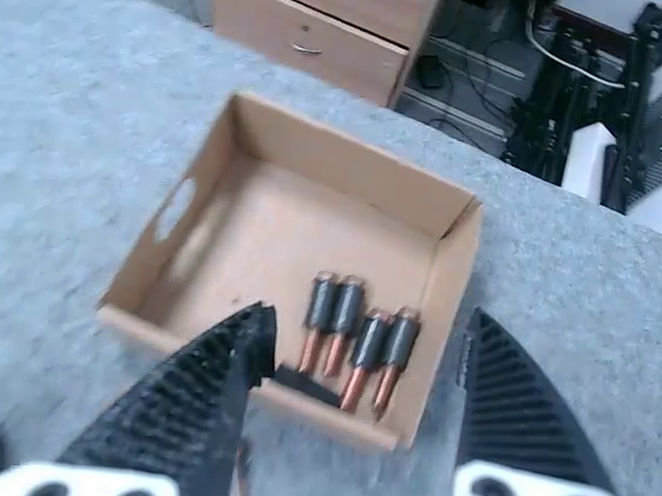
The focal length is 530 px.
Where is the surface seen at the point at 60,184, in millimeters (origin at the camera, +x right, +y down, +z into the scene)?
(-199, -47, 389)

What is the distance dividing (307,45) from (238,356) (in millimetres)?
1033

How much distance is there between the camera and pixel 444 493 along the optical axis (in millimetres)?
346

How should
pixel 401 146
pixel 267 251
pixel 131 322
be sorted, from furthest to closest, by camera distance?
pixel 401 146, pixel 267 251, pixel 131 322

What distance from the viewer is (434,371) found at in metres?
0.317

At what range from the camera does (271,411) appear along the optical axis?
0.347 metres

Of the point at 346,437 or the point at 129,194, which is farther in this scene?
the point at 129,194

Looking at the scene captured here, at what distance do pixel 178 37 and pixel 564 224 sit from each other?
0.358 m

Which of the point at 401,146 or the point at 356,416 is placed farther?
the point at 401,146

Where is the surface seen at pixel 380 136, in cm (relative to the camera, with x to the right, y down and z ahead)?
(4.1, -9.3, 44.3)

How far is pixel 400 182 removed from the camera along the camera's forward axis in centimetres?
37.5

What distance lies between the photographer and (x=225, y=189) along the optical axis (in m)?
0.403

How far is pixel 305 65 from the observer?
3.607 feet

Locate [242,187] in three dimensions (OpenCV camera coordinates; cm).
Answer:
(-6.8, -4.6, 40.5)

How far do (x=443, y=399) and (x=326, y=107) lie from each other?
0.247 meters

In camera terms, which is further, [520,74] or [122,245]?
[520,74]

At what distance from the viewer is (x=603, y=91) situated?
1.144 meters

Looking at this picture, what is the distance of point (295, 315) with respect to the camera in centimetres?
37.3

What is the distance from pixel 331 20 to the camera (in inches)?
38.66

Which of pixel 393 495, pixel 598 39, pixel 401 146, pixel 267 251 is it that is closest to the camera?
pixel 393 495

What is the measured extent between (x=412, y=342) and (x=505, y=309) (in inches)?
3.39

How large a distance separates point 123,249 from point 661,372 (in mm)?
398

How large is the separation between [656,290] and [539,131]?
778mm
